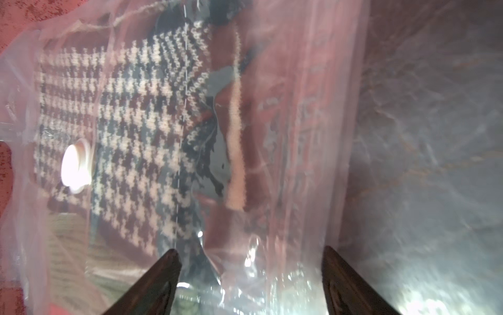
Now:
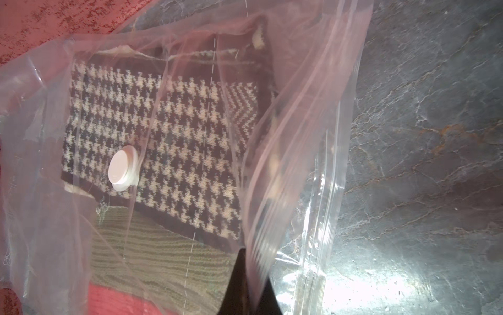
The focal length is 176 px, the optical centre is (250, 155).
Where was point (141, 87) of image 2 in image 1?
[86, 66]
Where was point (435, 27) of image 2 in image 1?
out of view
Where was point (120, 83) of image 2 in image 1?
[68, 65]
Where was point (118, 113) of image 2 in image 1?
[70, 102]
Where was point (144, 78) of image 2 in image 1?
[89, 54]
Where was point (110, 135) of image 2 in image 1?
[66, 130]
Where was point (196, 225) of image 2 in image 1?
[136, 243]
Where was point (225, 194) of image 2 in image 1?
[163, 200]
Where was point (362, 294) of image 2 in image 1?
out of view
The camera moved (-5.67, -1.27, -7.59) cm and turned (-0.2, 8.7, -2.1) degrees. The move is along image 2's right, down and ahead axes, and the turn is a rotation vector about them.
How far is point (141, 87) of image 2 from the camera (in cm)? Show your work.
In image 1: (86, 66)
Lens distortion: small, but non-square pixels can throw off triangulation
Estimated depth ≈ 24.1 cm
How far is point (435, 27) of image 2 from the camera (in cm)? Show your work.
In image 1: out of view, so can't triangulate
Estimated depth ≈ 16.6 cm
